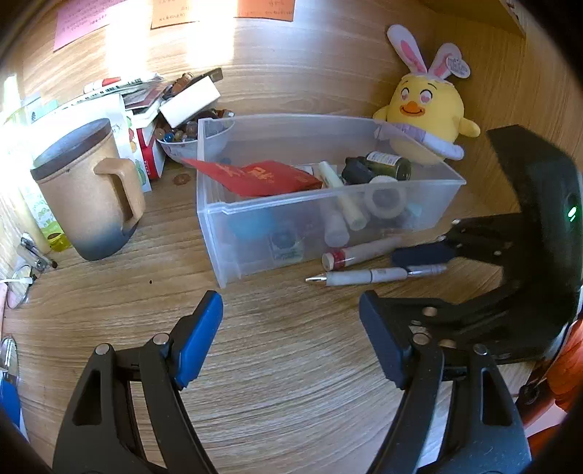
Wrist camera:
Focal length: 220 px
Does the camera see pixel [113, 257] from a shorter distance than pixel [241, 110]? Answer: yes
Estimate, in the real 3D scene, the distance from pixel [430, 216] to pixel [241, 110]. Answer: ~307 mm
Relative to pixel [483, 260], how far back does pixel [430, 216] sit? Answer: ~89 mm
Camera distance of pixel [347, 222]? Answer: ~163 mm
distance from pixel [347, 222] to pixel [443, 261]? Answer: ~92 mm
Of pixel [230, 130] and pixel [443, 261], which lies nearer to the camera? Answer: pixel [443, 261]
